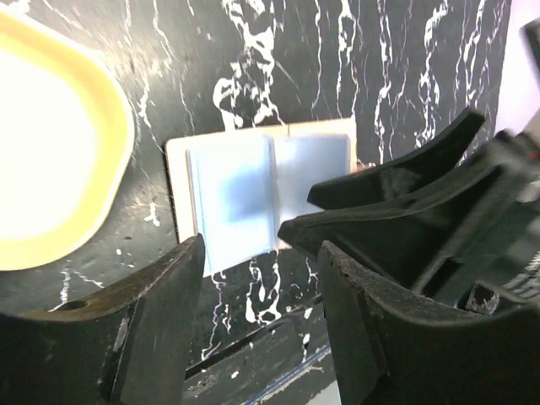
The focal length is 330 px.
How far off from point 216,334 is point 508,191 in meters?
0.228

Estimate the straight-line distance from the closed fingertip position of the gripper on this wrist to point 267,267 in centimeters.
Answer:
14.8

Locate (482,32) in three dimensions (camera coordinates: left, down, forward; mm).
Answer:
(-309, -244, 462)

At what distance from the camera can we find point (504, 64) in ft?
1.747

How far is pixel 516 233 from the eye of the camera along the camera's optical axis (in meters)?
0.143

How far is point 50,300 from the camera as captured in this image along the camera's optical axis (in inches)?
7.52

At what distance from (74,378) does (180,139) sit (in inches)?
7.16

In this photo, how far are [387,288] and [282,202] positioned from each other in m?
0.187

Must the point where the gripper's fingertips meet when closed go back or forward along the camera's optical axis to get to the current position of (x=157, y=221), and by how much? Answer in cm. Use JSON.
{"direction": "forward", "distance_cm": 7.3}

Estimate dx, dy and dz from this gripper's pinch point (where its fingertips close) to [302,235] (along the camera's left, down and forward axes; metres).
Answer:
(-0.024, -0.001, 0.044)

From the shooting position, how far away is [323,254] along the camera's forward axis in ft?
0.451

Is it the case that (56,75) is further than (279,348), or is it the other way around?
(279,348)

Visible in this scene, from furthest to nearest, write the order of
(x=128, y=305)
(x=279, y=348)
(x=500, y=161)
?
(x=279, y=348) > (x=500, y=161) > (x=128, y=305)

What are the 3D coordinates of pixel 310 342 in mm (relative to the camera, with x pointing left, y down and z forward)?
(-51, 148, 356)

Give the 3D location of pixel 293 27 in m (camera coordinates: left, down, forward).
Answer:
(-0.023, -0.140, 0.260)

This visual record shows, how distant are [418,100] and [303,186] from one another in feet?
0.714

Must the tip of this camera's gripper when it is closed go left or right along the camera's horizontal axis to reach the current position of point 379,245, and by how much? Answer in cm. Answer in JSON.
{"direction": "right", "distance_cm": 6.2}

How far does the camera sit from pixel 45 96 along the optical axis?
16.9 centimetres

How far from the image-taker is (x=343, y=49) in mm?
299

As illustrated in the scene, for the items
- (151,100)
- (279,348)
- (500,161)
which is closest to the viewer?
(500,161)

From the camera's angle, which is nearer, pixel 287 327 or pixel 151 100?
pixel 151 100

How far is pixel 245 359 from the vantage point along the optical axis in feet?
0.990

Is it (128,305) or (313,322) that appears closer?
(128,305)

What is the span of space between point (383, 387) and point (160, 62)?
0.205 meters

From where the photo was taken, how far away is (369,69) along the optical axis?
0.327 meters

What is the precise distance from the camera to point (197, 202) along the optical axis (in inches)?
8.99

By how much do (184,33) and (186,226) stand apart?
0.126 m
